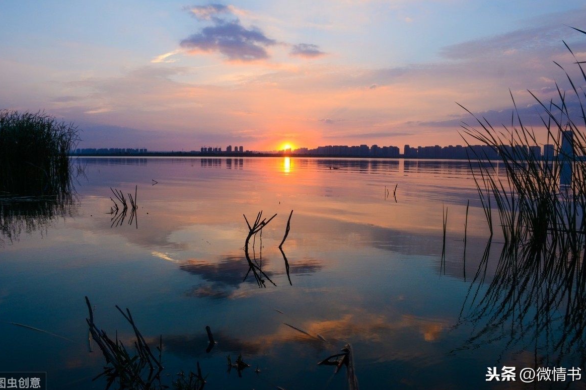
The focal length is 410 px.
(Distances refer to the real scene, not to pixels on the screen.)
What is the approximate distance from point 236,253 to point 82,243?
2874 millimetres

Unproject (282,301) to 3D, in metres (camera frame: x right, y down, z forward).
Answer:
(-0.11, 1.18, 4.48)

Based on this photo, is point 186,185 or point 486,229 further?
point 186,185

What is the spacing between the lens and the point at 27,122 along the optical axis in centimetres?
1448

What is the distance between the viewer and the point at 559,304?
466 centimetres

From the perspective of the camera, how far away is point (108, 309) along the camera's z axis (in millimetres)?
4147

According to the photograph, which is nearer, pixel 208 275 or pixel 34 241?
pixel 208 275

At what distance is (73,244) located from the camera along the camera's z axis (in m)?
7.02

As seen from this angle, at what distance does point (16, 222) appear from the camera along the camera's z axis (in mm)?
8855

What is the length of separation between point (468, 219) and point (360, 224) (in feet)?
10.2

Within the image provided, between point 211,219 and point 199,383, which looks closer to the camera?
point 199,383

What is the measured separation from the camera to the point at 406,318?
407 cm

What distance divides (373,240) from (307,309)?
386 centimetres

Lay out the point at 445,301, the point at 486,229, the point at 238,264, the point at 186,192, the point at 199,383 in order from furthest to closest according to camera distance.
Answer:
the point at 186,192 → the point at 486,229 → the point at 238,264 → the point at 445,301 → the point at 199,383

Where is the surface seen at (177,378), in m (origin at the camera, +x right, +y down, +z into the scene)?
(-0.83, 1.33, 2.93)

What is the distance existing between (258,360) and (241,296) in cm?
147

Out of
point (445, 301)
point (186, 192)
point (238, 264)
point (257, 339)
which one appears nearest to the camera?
point (257, 339)

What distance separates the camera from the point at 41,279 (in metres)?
5.08

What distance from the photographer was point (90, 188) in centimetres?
1740

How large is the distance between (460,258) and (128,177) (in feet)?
72.7

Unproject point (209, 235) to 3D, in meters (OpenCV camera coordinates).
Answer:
(-1.65, 0.81, 8.01)

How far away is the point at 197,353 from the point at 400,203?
11.6 metres

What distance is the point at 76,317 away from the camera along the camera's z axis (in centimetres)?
395
